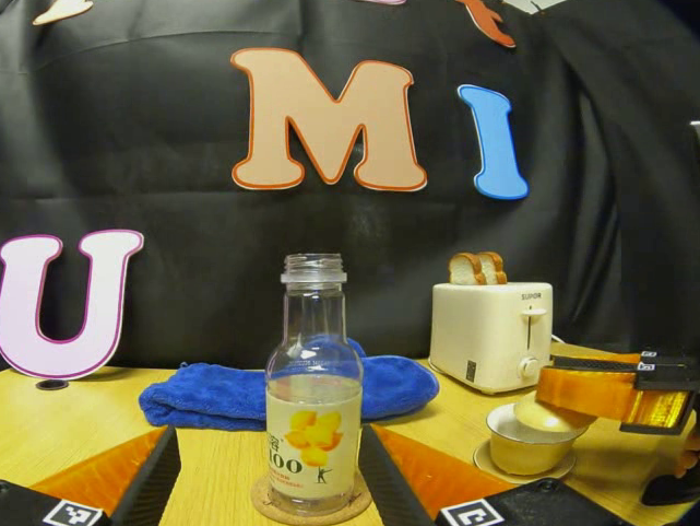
[request] Which is closer to where the photo was taken from, the teacup @ [525, 446] or the point at [408, 265]?
[reply] the teacup @ [525, 446]
[request] If I drew a straight line from the teacup @ [525, 446] to the point at [150, 50], how long would it be, in cm?
[reply] 82.1 cm
[request] Which is the more faraway one, the point at [428, 427] or the point at [310, 151]?
[reply] the point at [310, 151]
[request] Estimate the distance from the camera to the point at [203, 171]. Use cm.
[reply] 52.3 cm
[request] Camera-to-point at [150, 50] range, in cm?
[reply] 47.0 cm
[request] Please report the distance between the lens and the point at [300, 121]. Use cm.
[reply] 55.8 cm
